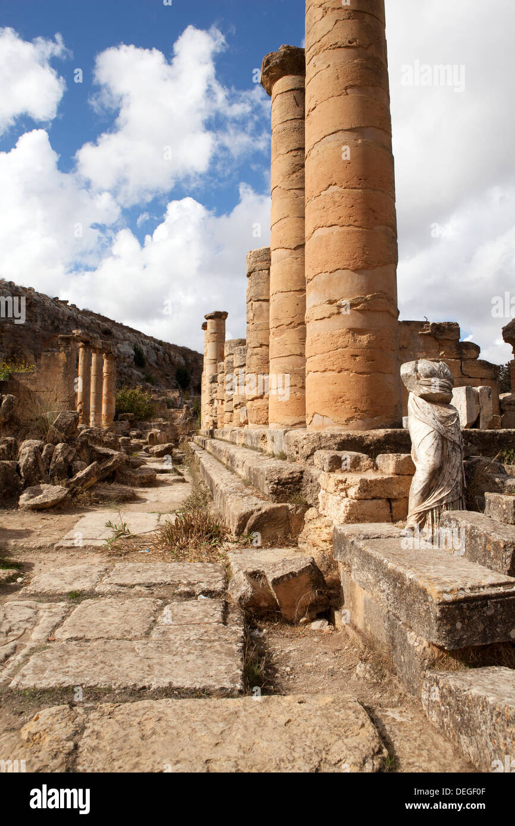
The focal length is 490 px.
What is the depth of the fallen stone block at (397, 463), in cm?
391.2
